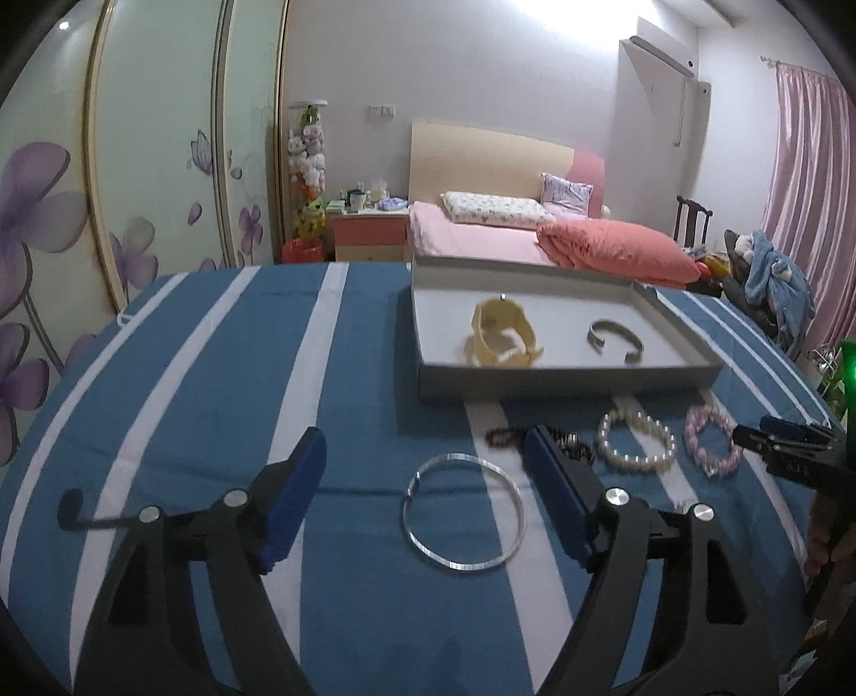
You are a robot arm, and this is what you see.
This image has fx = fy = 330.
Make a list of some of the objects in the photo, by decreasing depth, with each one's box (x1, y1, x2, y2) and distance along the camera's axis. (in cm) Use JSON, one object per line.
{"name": "white patterned pillow", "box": [541, 173, 593, 217], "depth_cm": 199.4}
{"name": "red nightstand", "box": [327, 209, 409, 261], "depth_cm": 187.6}
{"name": "white patterned pillow", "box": [441, 192, 555, 230], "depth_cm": 173.4}
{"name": "gray shallow box", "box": [411, 256, 722, 400], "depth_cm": 37.8}
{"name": "silver bangle", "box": [587, 319, 645, 364], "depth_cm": 30.9}
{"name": "yellow watch", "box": [472, 294, 544, 367], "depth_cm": 29.6}
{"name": "white pearl bracelet", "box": [598, 409, 677, 473], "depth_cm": 22.3}
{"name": "dark beaded bracelet", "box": [485, 426, 594, 464], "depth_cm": 20.9}

